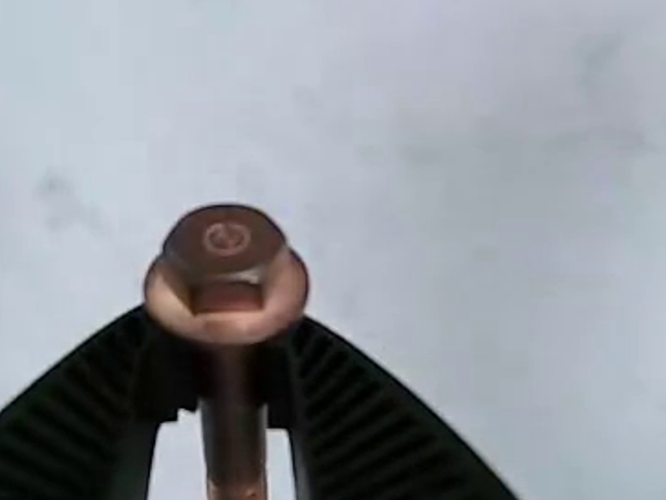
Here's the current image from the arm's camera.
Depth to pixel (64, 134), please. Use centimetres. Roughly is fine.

I'd estimate 27 cm.

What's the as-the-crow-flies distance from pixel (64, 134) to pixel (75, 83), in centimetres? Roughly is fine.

Around 2 cm, point to point.

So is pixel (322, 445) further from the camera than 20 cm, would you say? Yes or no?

no

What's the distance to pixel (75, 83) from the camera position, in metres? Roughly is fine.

Roughly 0.27 m.

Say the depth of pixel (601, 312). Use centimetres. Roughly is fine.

It's roughly 28 cm from the lens.

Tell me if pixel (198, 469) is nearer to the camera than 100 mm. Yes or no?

no

